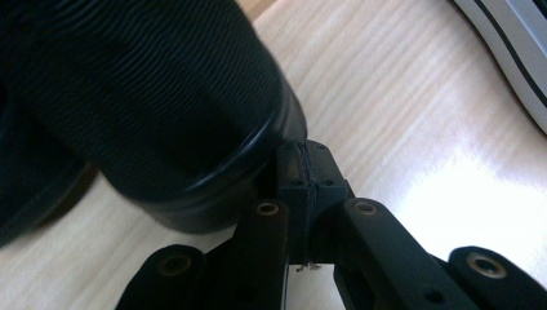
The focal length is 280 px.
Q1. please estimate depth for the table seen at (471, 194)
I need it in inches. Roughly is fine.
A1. 5

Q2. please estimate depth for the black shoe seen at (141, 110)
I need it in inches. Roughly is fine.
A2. 3

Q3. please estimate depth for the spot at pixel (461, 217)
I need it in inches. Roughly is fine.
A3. 5

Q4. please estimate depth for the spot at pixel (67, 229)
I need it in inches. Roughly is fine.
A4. 6

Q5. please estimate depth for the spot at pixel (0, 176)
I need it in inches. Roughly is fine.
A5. 4

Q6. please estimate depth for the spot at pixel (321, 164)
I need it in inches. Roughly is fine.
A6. 4

